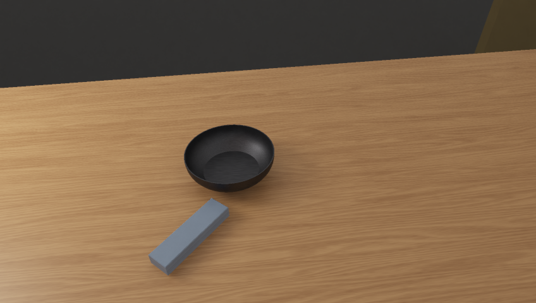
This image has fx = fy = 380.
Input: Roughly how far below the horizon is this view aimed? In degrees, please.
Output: 41
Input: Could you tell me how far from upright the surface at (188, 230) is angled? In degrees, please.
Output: 90
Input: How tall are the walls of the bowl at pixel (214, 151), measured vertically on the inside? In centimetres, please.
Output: 3.3
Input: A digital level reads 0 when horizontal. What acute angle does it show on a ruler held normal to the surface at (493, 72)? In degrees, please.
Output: 90
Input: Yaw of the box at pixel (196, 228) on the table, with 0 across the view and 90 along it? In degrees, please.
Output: 54
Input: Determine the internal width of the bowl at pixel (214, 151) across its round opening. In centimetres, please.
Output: 12.0
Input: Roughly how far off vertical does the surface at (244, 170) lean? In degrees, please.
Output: 90
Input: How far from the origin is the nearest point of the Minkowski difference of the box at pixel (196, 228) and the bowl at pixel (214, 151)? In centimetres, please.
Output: 1.0
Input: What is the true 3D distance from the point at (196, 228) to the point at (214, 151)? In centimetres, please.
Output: 14.7
